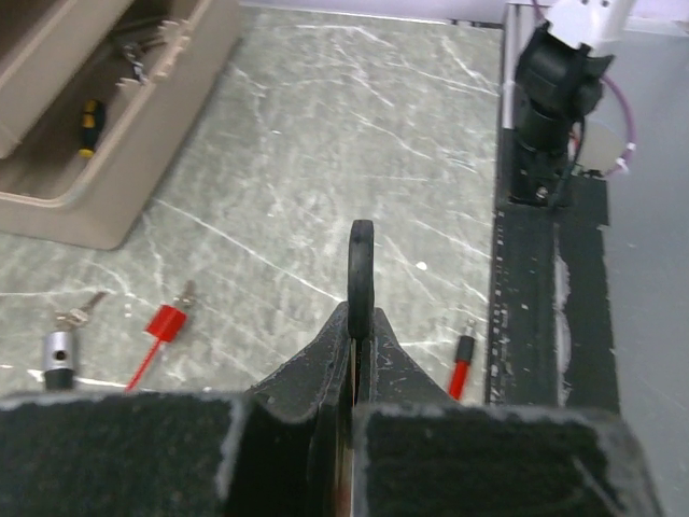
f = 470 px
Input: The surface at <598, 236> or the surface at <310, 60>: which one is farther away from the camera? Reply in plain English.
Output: Looking at the surface at <598, 236> and the surface at <310, 60>, the one further back is the surface at <310, 60>.
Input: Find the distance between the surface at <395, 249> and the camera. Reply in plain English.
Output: The distance from the camera to the surface at <395, 249> comes out to 505 mm.
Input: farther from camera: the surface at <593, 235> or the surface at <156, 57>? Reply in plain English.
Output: Out of the surface at <593, 235> and the surface at <156, 57>, the one further from the camera is the surface at <156, 57>.
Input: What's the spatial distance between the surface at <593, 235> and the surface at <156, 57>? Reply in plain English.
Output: The distance from the surface at <593, 235> to the surface at <156, 57> is 582 mm.
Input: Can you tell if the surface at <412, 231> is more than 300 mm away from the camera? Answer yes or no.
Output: Yes
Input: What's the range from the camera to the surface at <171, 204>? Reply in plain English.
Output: The camera sees the surface at <171, 204> at a depth of 558 mm.
